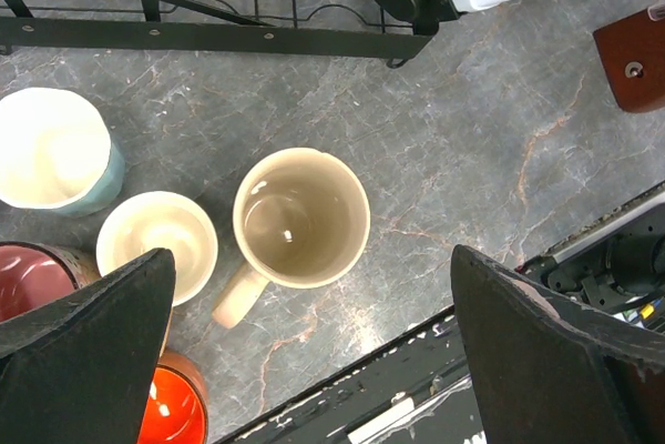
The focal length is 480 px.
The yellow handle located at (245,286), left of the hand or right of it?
left
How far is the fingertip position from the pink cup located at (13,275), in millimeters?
338
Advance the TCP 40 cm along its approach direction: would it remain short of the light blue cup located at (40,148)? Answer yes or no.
no
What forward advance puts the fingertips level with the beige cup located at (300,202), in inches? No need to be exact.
8
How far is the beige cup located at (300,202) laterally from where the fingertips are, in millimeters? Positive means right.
-11
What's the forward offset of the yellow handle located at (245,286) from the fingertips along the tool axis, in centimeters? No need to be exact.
8
